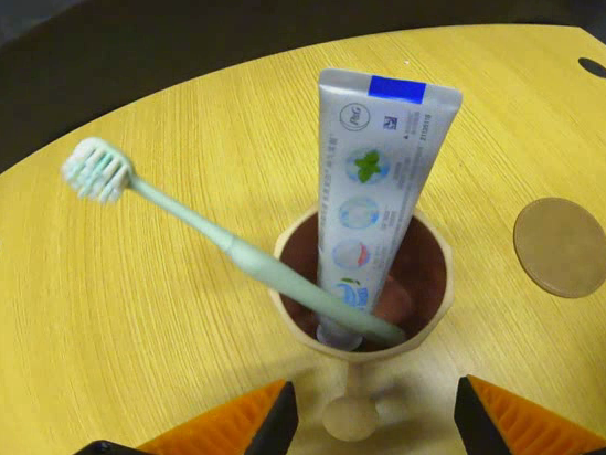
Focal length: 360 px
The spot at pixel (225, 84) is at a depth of 342mm.
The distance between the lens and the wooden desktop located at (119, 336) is 223mm.
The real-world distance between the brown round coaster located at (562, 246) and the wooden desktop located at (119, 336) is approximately 337mm.
